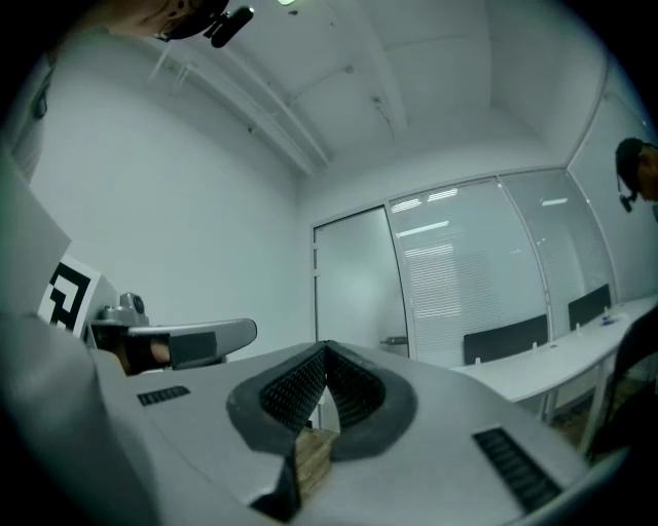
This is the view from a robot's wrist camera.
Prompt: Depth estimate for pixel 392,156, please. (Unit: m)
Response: 1.65

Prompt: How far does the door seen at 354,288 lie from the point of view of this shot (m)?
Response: 1.51

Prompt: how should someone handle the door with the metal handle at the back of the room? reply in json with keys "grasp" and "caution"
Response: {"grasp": "hold it by the handle", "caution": "move it gently and don't knock the panel"}

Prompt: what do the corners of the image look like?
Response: dark, with a fisheye vignette

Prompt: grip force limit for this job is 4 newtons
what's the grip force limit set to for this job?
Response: 4 newtons

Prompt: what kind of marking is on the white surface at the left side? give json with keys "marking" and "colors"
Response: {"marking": "blocky square fiducial-style tag", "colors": ["black", "white"]}

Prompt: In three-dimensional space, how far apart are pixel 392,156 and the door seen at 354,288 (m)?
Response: 1.68

